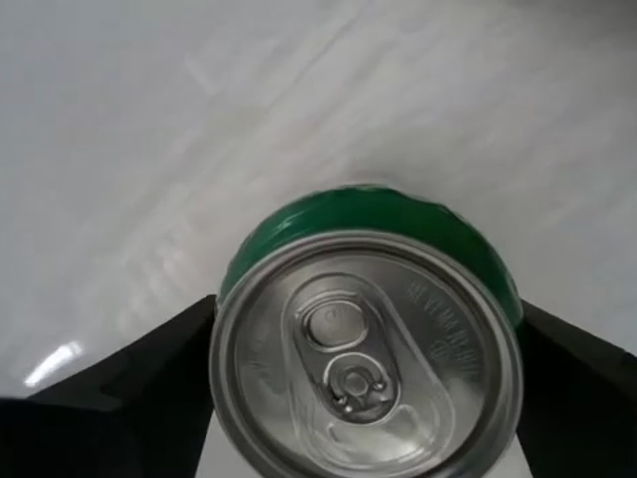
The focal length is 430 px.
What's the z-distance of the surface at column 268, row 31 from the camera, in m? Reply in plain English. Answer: Somewhere near 0.179 m.
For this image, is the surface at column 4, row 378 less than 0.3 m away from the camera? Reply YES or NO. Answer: YES
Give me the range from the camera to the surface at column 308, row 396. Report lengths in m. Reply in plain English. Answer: 0.082 m.
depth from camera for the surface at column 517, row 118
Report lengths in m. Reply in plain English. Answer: It's 0.175 m away.
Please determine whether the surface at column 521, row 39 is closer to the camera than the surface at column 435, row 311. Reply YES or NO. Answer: NO
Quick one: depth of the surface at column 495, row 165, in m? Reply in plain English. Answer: Around 0.178 m.
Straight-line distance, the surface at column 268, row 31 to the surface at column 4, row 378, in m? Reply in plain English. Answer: Straight line: 0.230 m.
